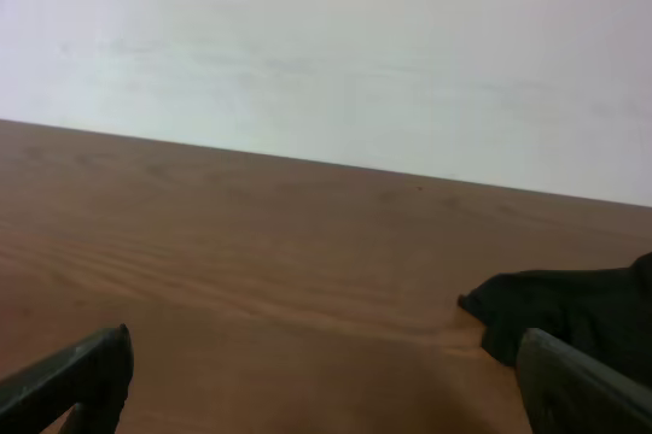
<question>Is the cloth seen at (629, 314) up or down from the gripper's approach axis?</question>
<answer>Down</answer>
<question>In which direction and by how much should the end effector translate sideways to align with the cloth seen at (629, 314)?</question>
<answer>Right: 10 inches</answer>
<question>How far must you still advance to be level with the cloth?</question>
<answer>8 inches</answer>
